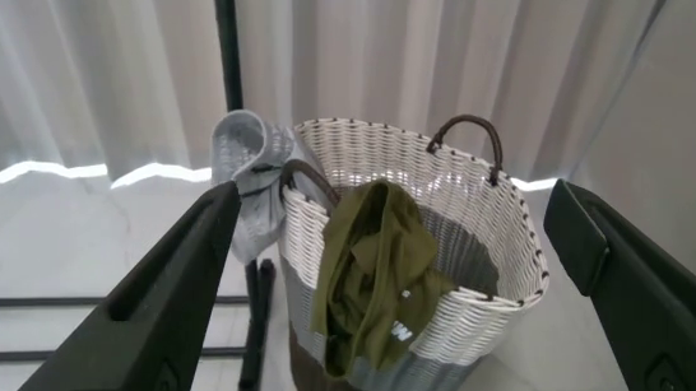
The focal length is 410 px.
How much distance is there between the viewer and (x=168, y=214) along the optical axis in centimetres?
123.8

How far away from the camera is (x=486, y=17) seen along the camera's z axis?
1153 millimetres

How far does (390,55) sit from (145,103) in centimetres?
78.7

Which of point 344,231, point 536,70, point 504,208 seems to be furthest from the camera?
point 536,70

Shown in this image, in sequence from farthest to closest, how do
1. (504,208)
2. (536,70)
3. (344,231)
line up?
(536,70) → (504,208) → (344,231)

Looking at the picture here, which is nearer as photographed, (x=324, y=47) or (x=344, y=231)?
(x=344, y=231)

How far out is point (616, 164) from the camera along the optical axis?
1081 millimetres

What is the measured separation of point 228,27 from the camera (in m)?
0.574

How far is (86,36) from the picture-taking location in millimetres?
1191

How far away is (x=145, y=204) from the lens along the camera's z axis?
126.9 centimetres

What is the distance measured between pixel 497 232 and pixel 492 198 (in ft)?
0.184

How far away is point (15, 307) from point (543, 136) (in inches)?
61.32

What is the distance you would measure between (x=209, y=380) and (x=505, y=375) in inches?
24.15

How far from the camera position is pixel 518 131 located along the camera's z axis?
4.512 feet

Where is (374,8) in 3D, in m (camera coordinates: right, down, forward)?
(0.074, -0.525, 1.159)

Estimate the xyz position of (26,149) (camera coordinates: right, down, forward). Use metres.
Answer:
(-1.080, -0.154, 1.409)

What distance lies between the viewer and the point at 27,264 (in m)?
1.048

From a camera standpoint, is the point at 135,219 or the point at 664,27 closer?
the point at 664,27

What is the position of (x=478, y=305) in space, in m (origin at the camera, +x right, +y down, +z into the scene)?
(0.141, 0.118, 0.435)

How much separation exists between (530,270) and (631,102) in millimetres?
836

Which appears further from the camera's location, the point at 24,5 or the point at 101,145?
the point at 101,145

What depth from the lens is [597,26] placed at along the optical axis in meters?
1.183

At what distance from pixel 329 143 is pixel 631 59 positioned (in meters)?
1.010
